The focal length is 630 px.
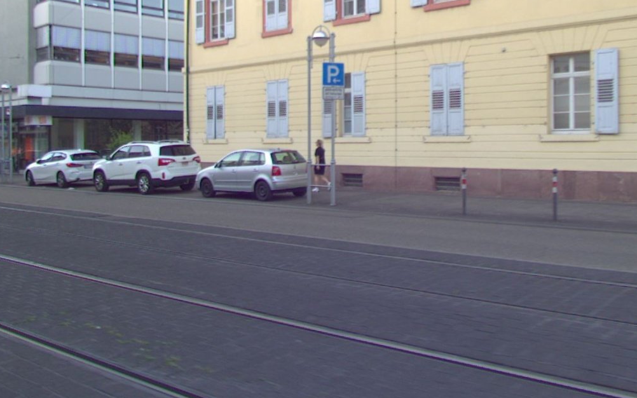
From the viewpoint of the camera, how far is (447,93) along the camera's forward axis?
58.5ft

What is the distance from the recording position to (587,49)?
49.6ft

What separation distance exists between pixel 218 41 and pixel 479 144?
1216 centimetres

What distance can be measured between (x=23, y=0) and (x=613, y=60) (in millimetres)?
32644

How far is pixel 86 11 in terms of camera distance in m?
36.0

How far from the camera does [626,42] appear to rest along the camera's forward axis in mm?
14454

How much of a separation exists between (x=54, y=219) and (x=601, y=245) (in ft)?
33.5

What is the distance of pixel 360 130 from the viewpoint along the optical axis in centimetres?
2010

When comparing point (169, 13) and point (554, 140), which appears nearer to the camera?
point (554, 140)

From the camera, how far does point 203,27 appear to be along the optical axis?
25.1 m

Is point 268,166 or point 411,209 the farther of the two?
point 268,166

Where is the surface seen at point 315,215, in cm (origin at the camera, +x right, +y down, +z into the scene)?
(-5, 35, 1457)

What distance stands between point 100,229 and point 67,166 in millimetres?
15175

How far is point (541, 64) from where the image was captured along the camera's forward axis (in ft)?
52.2

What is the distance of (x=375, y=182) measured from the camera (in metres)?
19.8

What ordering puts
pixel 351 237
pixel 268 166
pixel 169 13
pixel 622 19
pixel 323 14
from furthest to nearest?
pixel 169 13 > pixel 323 14 > pixel 268 166 > pixel 622 19 > pixel 351 237

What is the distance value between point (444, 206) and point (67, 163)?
16116 mm

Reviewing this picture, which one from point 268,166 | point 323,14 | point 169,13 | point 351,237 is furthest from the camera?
point 169,13

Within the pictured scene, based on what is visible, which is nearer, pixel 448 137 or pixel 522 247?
pixel 522 247

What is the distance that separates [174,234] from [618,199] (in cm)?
1040

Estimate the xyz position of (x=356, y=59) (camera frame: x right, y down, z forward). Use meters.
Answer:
(1.23, -4.34, 19.99)

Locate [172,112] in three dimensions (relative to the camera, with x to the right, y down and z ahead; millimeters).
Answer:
(-8765, -5068, 38454)

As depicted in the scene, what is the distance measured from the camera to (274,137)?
22766 mm
